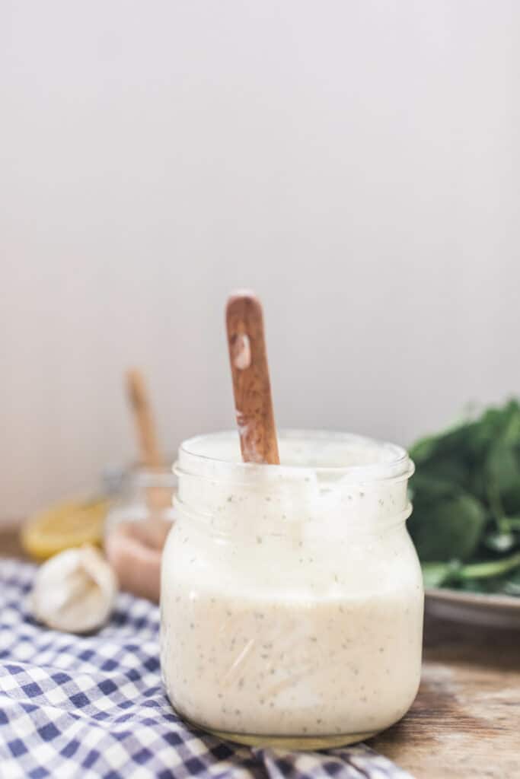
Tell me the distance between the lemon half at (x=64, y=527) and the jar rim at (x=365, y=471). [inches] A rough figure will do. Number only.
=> 11
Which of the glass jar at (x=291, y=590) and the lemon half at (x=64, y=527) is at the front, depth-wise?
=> glass jar
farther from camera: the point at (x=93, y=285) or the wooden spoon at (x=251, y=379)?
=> point at (x=93, y=285)
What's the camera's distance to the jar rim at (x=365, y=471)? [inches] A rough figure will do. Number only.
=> 17
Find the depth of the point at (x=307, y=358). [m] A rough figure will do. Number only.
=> 0.72
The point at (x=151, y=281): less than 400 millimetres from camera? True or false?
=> false
